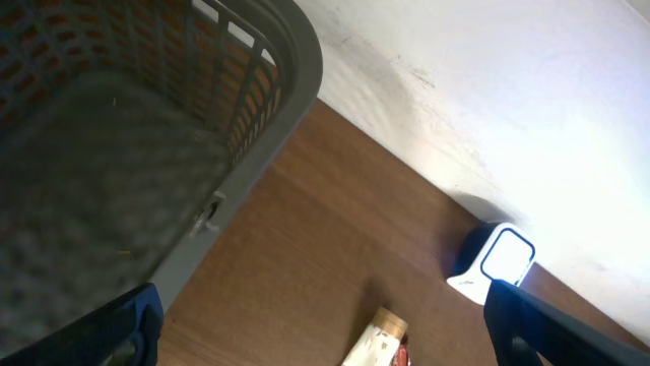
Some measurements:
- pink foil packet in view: False.
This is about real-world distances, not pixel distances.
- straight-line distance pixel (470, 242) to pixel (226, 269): 40.6 centimeters.
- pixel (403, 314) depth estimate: 52.3 centimeters.
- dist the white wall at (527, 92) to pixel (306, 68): 27.6 centimeters.
